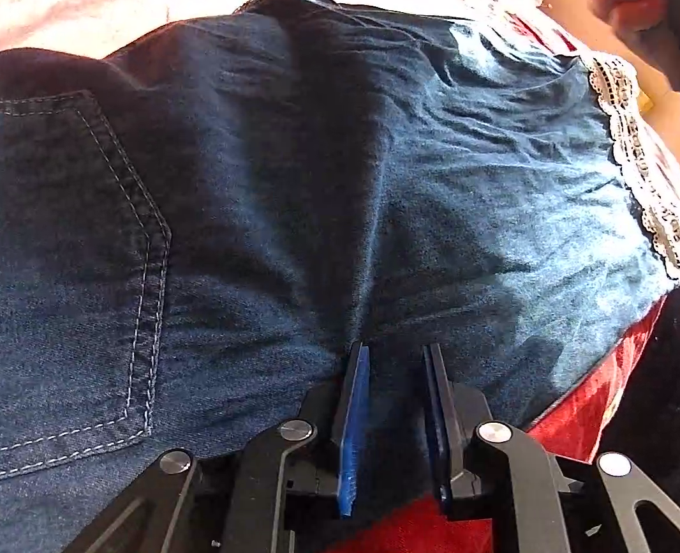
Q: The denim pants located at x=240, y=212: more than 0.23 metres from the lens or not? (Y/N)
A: N
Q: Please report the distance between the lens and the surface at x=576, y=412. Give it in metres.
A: 0.13 metres
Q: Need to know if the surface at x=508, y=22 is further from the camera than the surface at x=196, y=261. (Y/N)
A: Y
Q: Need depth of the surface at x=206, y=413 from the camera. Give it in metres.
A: 0.09 metres
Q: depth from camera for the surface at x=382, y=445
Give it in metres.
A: 0.11 metres
